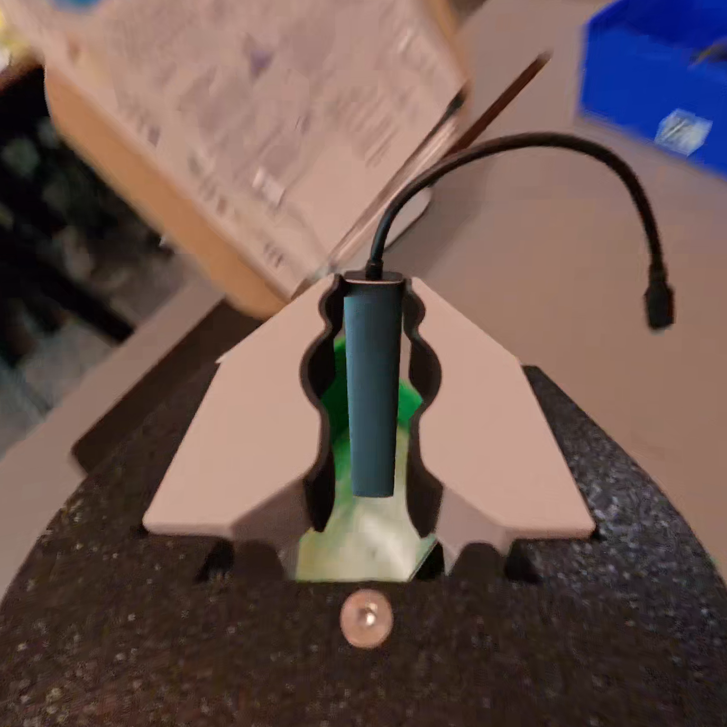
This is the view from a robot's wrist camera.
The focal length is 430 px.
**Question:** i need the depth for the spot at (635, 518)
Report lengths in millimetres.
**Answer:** It's 67 millimetres away.

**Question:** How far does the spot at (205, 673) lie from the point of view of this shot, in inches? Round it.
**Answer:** 2 inches from the camera.

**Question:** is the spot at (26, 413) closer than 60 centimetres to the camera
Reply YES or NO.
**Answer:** NO

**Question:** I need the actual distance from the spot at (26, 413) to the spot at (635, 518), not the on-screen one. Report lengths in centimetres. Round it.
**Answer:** I'd say 183 centimetres.

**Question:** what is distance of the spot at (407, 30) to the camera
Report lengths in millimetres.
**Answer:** 363 millimetres, roughly.

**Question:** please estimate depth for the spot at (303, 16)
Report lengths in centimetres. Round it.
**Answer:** That's 31 centimetres.

